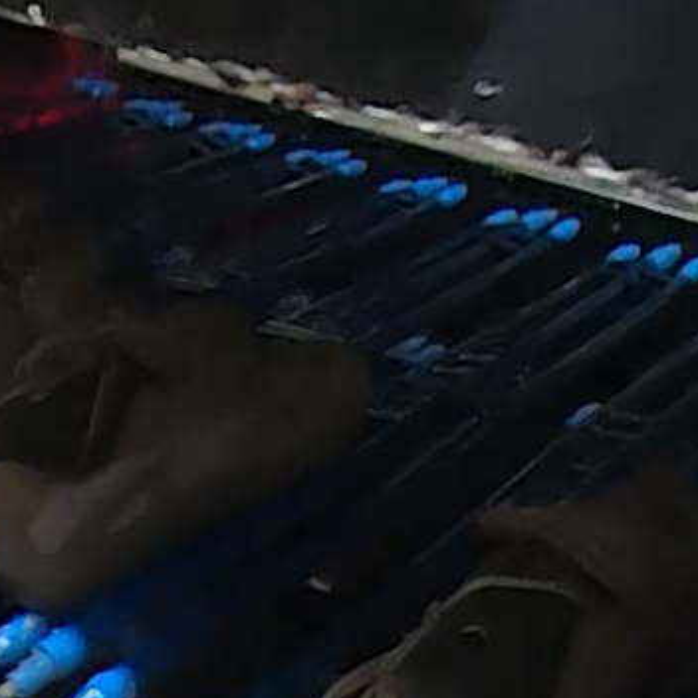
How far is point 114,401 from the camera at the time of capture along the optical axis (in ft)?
2.427

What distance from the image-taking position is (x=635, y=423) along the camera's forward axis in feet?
2.661

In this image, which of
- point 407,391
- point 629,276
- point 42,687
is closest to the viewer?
point 42,687

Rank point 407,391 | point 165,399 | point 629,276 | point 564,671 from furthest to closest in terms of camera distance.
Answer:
point 629,276, point 407,391, point 165,399, point 564,671

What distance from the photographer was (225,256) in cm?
111.1

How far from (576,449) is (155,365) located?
0.287 metres

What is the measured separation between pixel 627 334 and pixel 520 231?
8.31 inches

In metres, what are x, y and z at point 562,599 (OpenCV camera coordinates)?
(0.092, 0.109, 0.490)

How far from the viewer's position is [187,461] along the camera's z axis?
0.676 m

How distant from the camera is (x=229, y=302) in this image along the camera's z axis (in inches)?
36.80

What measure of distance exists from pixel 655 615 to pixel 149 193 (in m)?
0.724

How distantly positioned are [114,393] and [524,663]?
36.3 centimetres

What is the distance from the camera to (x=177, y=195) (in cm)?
110.3

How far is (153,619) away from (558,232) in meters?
0.603

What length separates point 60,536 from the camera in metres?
0.648

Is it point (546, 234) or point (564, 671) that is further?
point (546, 234)

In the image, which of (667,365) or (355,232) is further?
(355,232)

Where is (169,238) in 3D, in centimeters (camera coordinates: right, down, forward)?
(-17.3, -10.6, 113.8)

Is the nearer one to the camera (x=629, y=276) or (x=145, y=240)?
(x=629, y=276)

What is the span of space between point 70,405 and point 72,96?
0.898 meters

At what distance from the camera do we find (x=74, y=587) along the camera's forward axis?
65.5 centimetres

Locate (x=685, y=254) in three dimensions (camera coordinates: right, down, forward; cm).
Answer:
(29.9, -8.4, 101.4)

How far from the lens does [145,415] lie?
0.732 meters
